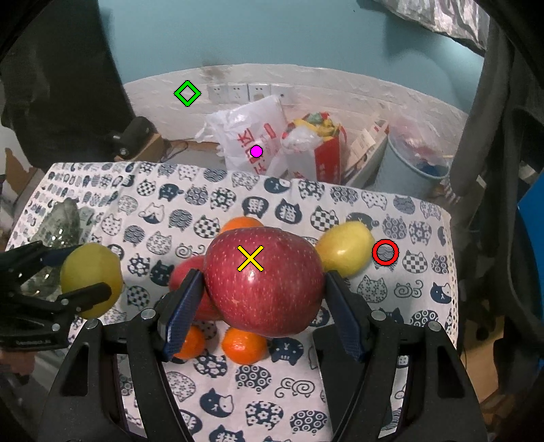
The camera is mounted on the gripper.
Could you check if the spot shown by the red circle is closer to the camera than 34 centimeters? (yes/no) Yes.
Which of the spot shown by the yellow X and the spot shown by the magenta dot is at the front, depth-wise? Out of the spot shown by the yellow X and the spot shown by the magenta dot, closest to the camera is the spot shown by the yellow X.
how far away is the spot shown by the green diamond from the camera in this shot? The photo places the spot shown by the green diamond at a depth of 73.6 centimeters.
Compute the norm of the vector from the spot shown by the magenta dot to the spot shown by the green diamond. The segment joining the spot shown by the magenta dot and the spot shown by the green diamond has a length of 42.9 centimeters.
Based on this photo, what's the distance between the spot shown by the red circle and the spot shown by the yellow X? distance from the spot shown by the red circle to the spot shown by the yellow X is roughly 23.4 centimeters
